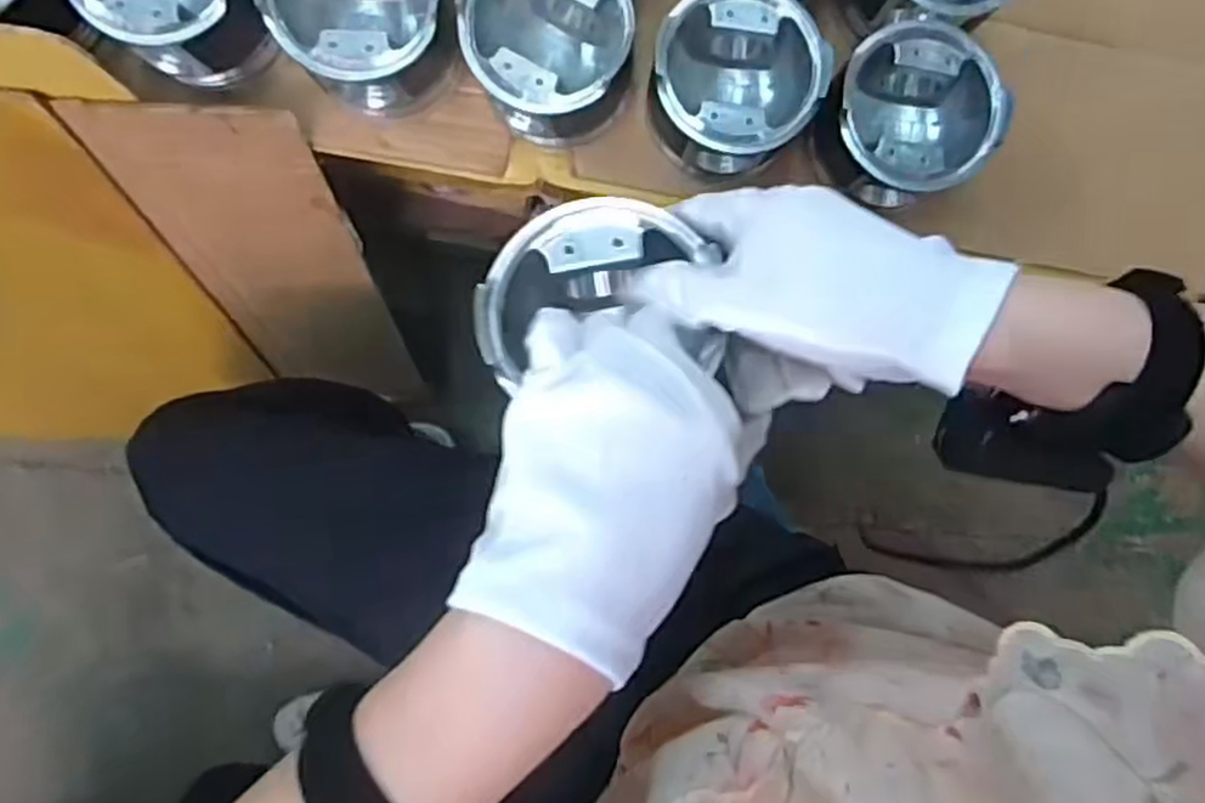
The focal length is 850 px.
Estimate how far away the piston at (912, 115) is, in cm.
52.5
